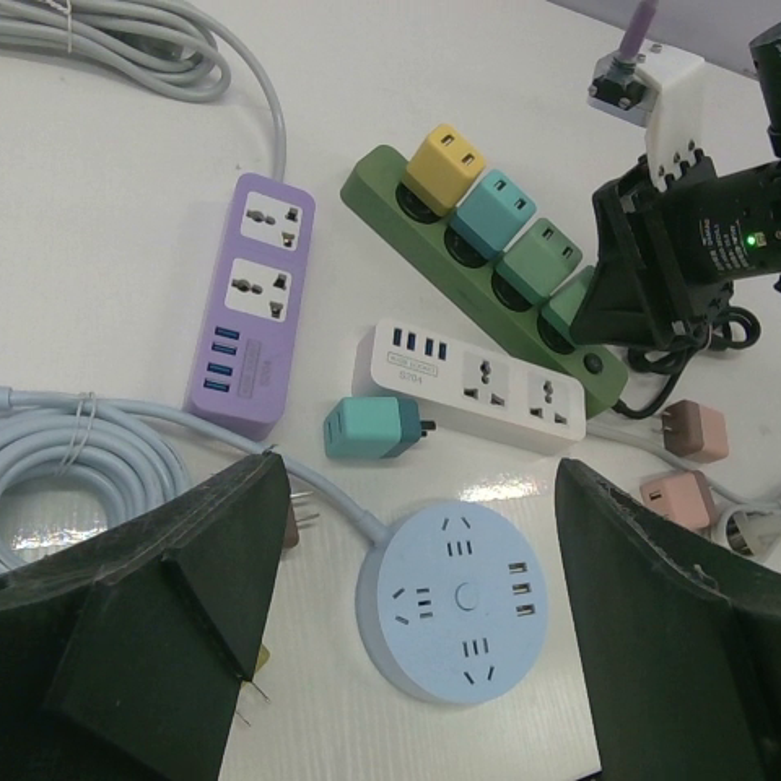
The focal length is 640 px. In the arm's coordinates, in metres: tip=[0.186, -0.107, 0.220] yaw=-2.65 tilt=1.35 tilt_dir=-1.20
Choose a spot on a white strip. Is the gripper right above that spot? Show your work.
White strip: pixel (472, 384)
Where the gripper would land: (239, 583)
Gap right in the picture ≈ 0.123 m
Gap up in the picture ≈ 0.127 m
Picture right, in the arm's axes = (cos(yaw), sin(yaw)) = (cos(-2.65), sin(-2.65)) = (-0.882, -0.472)
Picture up, in the arm's axes = (-sin(yaw), cos(yaw)) = (0.472, -0.882)
Move = gap right × picture right + gap up × picture up = 0.123 × (-0.882, -0.472) + 0.127 × (0.472, -0.882) = (-0.049, -0.170) m
New position = tip + move = (0.186, -0.107) + (-0.049, -0.170) = (0.137, -0.277) m
Distance to move = √((-0.049)² + (-0.170)²) = 0.177 m
Lined up (within 0.02 m)? 0.177 ≥ 0.02, so no
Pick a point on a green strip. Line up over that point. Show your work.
Green strip: pixel (378, 179)
Where the gripper would land: (239, 583)
Gap right in the picture ≈ 0.051 m
Gap up in the picture ≈ 0.264 m
Picture right, in the arm's axes = (cos(yaw), sin(yaw)) = (cos(-2.65), sin(-2.65)) = (-0.882, -0.472)
Picture up, in the arm's axes = (-sin(yaw), cos(yaw)) = (0.472, -0.882)
Move = gap right × picture right + gap up × picture up = 0.051 × (-0.882, -0.472) + 0.264 × (0.472, -0.882) = (0.080, -0.257) m
New position = tip + move = (0.186, -0.107) + (0.080, -0.257) = (0.266, -0.364) m
Distance to move = √(0.080² + (-0.257)²) = 0.269 m
Lined up already (within 0.02 m)? 0.269 ≥ 0.02, so no
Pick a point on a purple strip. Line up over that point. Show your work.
Purple strip: pixel (256, 303)
Where the gripper would land: (239, 583)
Gap right in the picture ≈ -0.016 m (measured in the arm's xy plane; from this camera angle, the point appears right of the landing spot)
Gap up in the picture ≈ 0.146 m
Picture right, in the arm's axes = (cos(yaw), sin(yaw)) = (cos(-2.65), sin(-2.65)) = (-0.882, -0.472)
Picture up, in the arm's axes = (-sin(yaw), cos(yaw)) = (0.472, -0.882)
Move = gap right × picture right + gap up × picture up = -0.016 × (-0.882, -0.472) + 0.146 × (0.472, -0.882) = (0.083, -0.121) m
New position = tip + move = (0.186, -0.107) + (0.083, -0.121) = (0.269, -0.228) m
Distance to move = √(0.083² + (-0.121)²) = 0.147 m
Lined up already (within 0.02 m)? 0.147 ≥ 0.02, so no
